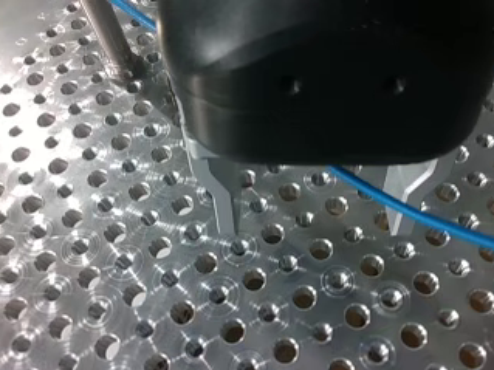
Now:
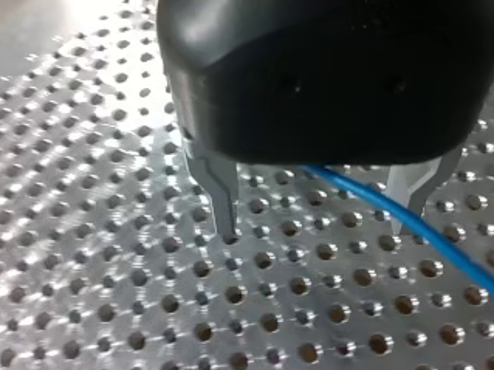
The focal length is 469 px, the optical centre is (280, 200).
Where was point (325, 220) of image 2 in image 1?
[395, 292]
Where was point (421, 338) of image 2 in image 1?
out of view
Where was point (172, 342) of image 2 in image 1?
out of view
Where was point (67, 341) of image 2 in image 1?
out of view
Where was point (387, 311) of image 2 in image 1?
out of view
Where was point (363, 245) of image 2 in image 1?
[452, 312]
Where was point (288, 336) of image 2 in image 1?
out of view
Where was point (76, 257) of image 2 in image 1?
out of view
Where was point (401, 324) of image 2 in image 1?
out of view
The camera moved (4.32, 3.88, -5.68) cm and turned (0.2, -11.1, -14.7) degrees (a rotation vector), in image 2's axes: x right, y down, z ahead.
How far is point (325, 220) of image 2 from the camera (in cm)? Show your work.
In image 1: (395, 292)
Lens distortion: small
Corrected for the turn = (395, 292) rotated by (-0.2, 11.1, 14.7) degrees = (466, 340)
Parallax in x = 466 − 325 = 141 px
Pixels from centre = 466 − 280 = 186 px
Depth = (focal length × move right − pixels from centre × move ahead) / parallax = (469 × 4.32 − 186 × (-5.68)) / 141 = (2026.08 − (-1056.48)) / 141 = 3082.56 / 141 = 21.9 cm
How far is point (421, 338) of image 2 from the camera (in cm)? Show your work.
In image 1: out of view, so can't triangulate
Estimated depth ≈ 18.9 cm
